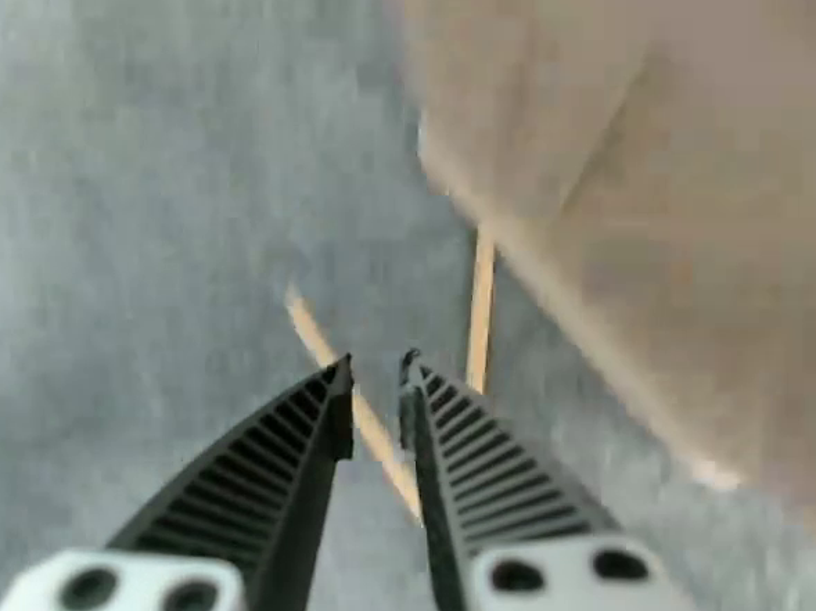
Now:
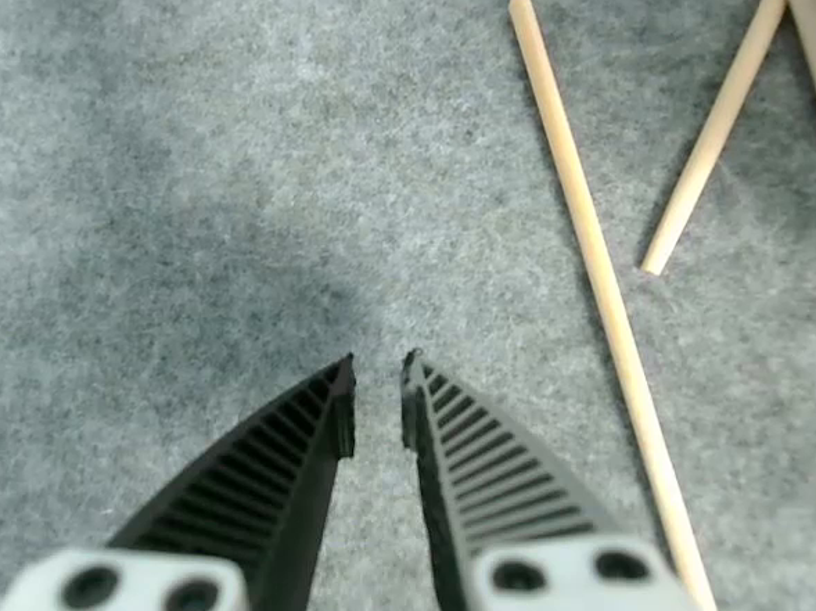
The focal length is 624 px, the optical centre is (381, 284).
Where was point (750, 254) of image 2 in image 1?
hidden
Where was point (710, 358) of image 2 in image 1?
hidden
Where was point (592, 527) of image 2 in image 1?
on the gripper
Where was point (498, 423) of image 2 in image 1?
on the gripper
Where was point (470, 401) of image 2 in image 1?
on the gripper
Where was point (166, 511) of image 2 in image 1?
on the gripper
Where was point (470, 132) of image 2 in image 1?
hidden
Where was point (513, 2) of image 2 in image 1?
[292, 324]
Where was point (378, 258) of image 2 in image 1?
hidden
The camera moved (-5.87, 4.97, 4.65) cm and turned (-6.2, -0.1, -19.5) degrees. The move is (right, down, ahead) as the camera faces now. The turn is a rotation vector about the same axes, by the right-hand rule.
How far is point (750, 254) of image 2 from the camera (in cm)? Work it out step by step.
Same point in image 1: hidden, so can't triangulate
Depth by eye ≈ 14.0 cm
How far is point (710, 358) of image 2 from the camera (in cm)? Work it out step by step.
Same point in image 1: hidden, so can't triangulate
Depth by eye ≈ 14.0 cm
